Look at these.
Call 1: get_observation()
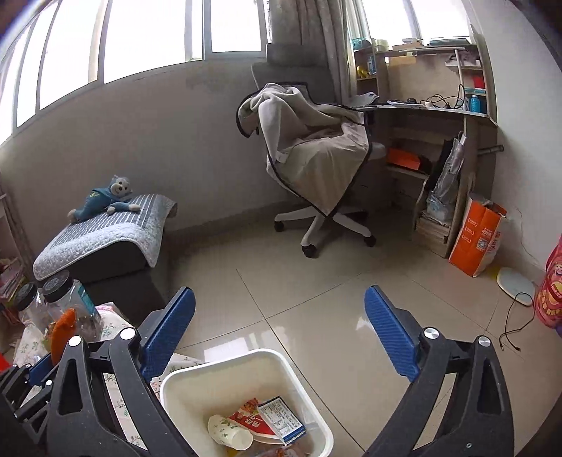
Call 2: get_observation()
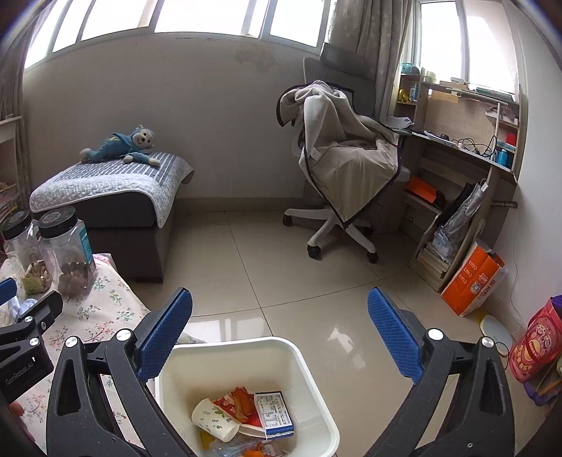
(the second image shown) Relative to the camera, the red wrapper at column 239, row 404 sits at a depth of 334 mm.
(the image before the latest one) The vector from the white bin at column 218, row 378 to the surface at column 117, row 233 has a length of 500 mm.
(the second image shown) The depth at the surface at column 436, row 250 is 905 mm.
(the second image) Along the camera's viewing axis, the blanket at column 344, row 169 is 737 mm out.
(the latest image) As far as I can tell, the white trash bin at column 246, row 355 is 304 mm from the camera.
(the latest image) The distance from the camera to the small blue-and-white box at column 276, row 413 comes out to 300 mm.
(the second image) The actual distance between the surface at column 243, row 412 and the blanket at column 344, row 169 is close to 784 mm.
